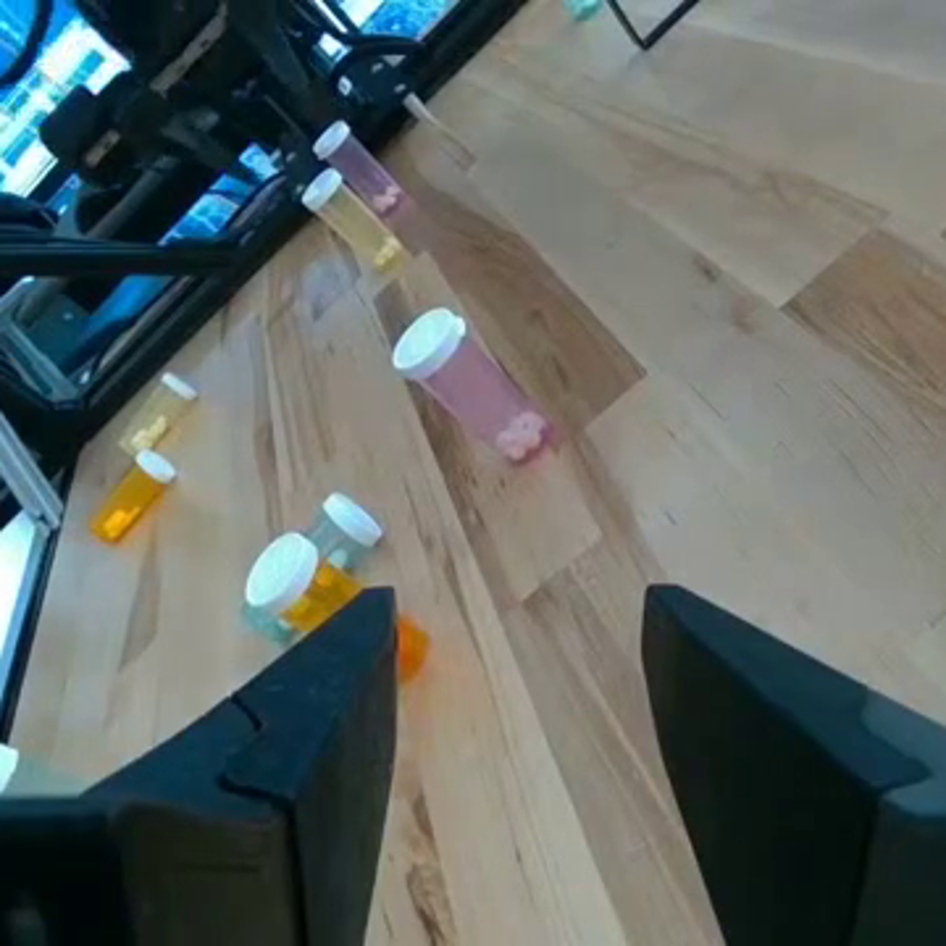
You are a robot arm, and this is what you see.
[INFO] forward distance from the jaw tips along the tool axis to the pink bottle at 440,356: 18.5 cm
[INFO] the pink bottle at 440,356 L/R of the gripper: left
